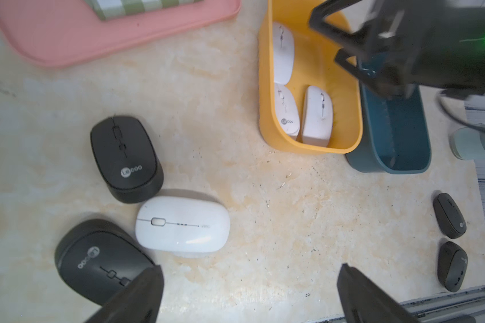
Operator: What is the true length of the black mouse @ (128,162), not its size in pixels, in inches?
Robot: 3.7 in
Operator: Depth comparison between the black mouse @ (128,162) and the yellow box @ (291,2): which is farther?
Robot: the yellow box
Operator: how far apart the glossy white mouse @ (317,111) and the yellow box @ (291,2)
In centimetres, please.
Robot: 16.8 cm
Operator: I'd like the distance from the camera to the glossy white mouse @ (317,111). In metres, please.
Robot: 0.313 m
